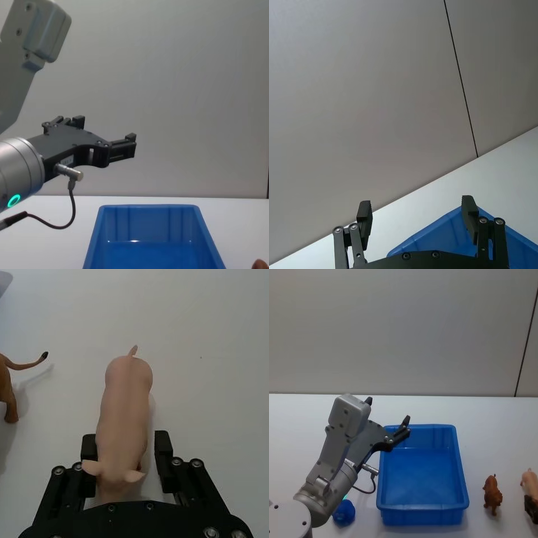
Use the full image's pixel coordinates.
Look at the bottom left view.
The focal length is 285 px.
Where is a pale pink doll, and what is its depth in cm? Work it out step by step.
Pixel: (124, 402)
Edge pixels: (98, 422), (148, 427)
Size in pixels = √((148 − 98)² + (427 − 422)²) = 50 px
Physical size ≈ 3.0 cm
Distance = focal length × physical size ÷ size in pixels = 285 × 3.0 ÷ 50 = 17.1 cm
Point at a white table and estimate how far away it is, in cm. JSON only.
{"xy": [234, 304], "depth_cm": 27.6}
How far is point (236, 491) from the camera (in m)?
0.169
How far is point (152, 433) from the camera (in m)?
0.193
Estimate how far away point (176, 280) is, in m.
0.301
